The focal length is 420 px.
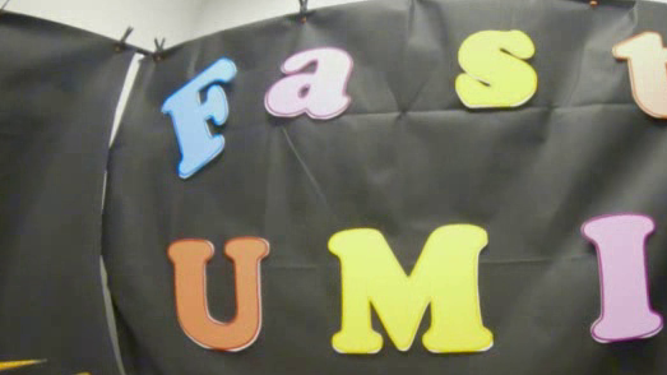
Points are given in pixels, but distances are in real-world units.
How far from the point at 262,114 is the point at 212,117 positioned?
6.29 inches

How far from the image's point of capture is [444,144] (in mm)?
896

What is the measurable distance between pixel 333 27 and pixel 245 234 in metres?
0.660

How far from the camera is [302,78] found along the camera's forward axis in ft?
3.445

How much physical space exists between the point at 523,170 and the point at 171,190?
89.3 centimetres

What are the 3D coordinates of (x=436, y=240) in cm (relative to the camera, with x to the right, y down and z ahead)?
(21.9, 12.8, 83.9)

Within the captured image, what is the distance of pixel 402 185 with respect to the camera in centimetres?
90.5

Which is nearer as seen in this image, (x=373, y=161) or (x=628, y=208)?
(x=628, y=208)

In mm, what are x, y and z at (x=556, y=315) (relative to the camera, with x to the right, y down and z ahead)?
(437, 293, 687)

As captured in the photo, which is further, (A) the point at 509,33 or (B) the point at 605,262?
(A) the point at 509,33

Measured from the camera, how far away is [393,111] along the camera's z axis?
0.970 meters

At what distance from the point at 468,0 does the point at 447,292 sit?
2.915ft

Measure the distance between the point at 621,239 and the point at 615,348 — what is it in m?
0.271

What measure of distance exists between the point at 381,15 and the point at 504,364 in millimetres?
1055

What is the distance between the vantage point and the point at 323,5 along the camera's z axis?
1147 mm

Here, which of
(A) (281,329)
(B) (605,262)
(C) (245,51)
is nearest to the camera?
(B) (605,262)

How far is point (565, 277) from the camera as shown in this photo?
70.5 cm

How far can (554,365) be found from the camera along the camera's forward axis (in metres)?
0.654

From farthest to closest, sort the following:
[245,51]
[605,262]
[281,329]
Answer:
[245,51] > [281,329] > [605,262]

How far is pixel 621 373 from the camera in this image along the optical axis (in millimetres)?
592

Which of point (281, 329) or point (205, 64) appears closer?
point (281, 329)

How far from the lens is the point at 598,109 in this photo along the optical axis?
0.778 meters

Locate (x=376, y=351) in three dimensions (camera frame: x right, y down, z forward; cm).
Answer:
(7.4, 39.4, 81.4)
